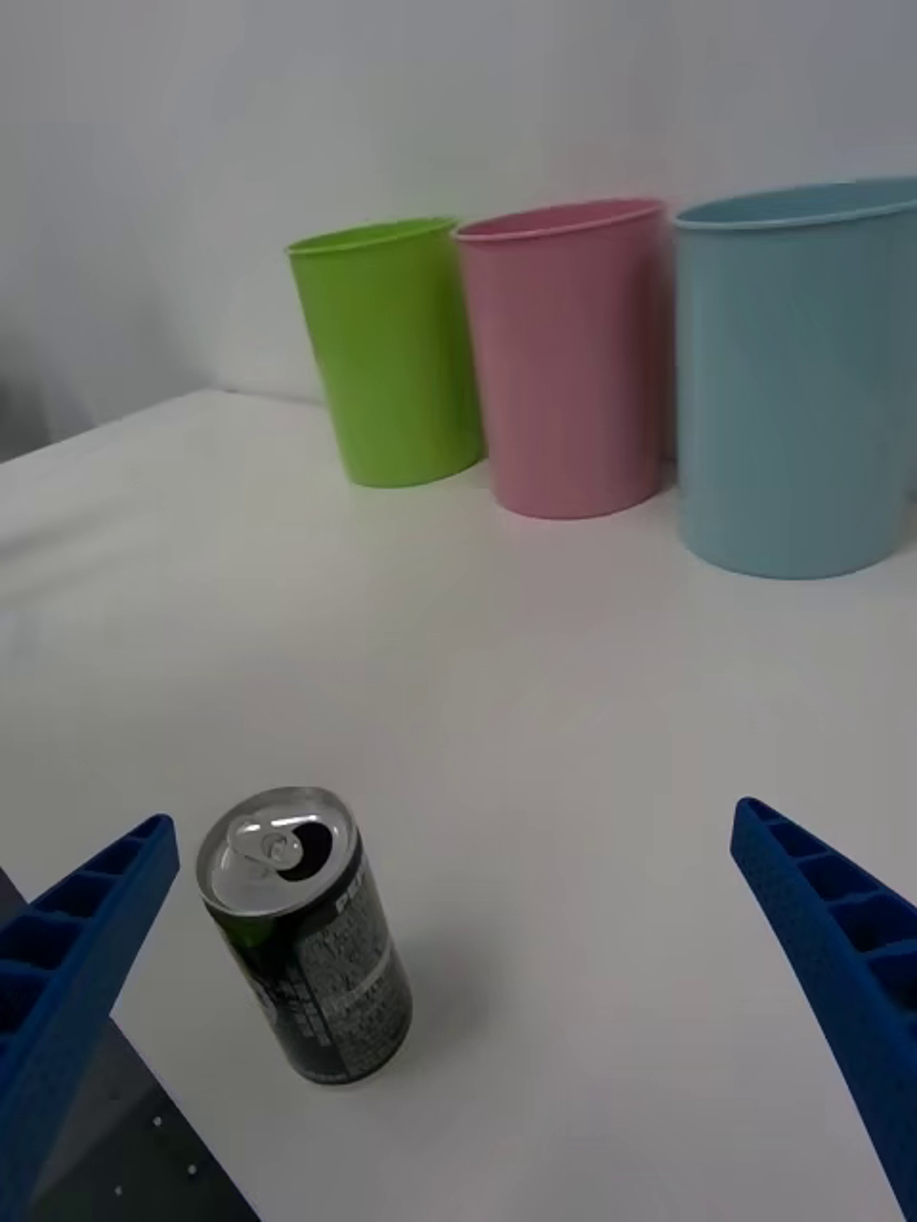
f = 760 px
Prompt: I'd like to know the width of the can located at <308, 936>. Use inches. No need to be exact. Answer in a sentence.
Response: The can located at <308, 936> is approximately 2 in in width.

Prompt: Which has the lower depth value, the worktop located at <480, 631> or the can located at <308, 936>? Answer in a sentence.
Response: The nearer to the camera, of the worktop located at <480, 631> and the can located at <308, 936>, is the can.

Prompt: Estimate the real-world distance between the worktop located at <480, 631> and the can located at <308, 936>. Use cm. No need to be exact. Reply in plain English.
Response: Straight-line distance, the worktop located at <480, 631> to the can located at <308, 936>: 30 cm.

